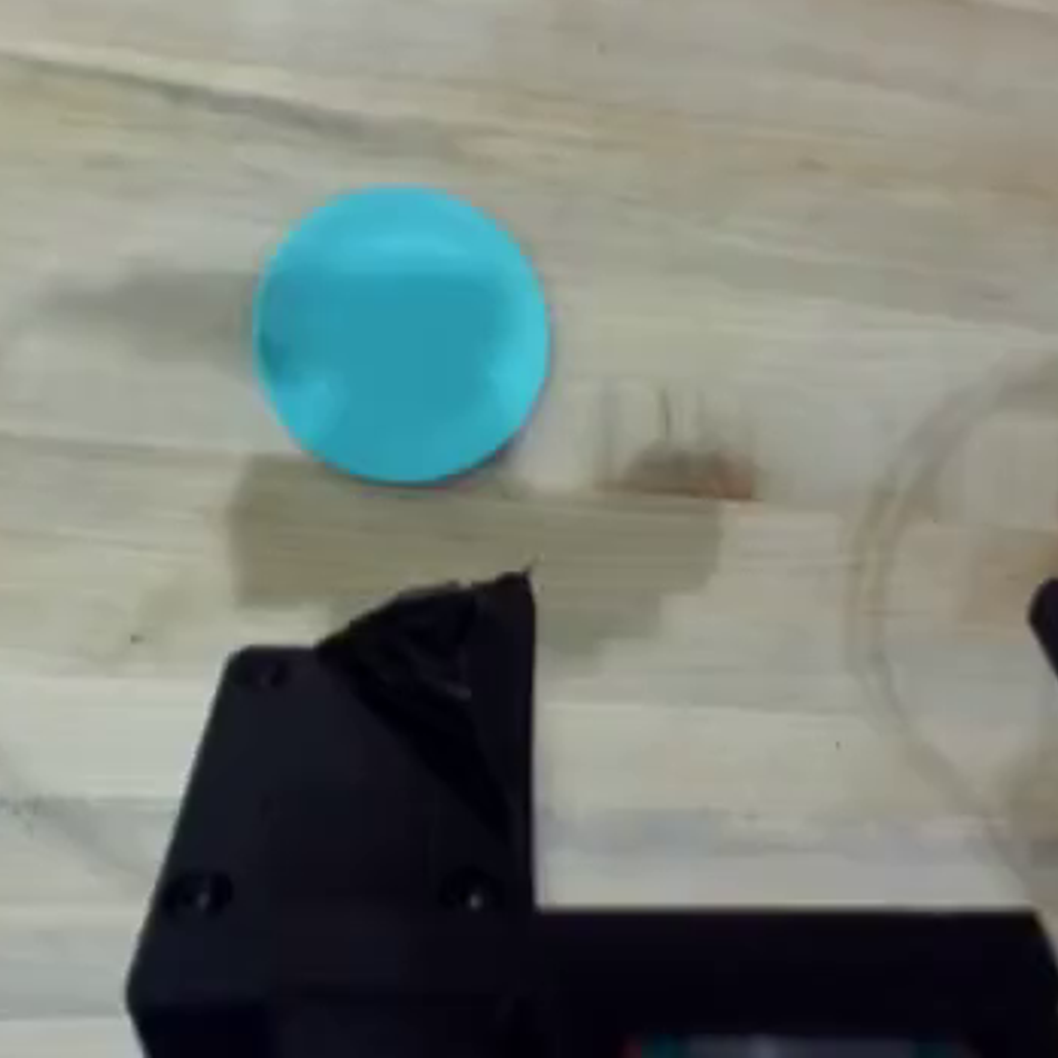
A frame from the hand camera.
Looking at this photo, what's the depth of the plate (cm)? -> 44 cm
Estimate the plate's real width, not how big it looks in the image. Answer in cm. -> 12 cm
